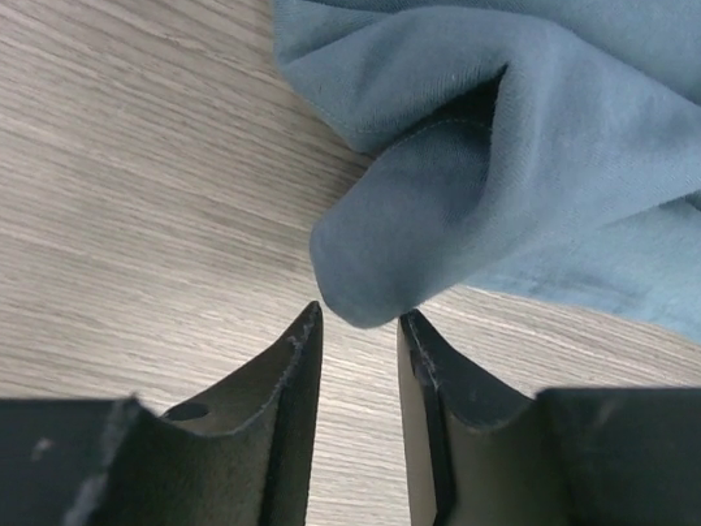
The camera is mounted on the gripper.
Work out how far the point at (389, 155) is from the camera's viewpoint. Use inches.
About 5.3 in.

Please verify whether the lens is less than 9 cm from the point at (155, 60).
No.

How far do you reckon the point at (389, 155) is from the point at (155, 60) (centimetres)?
About 6.4 cm.

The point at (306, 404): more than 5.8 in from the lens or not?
No.

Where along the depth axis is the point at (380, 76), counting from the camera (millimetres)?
About 123 mm.

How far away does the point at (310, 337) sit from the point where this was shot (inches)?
About 4.7 in.

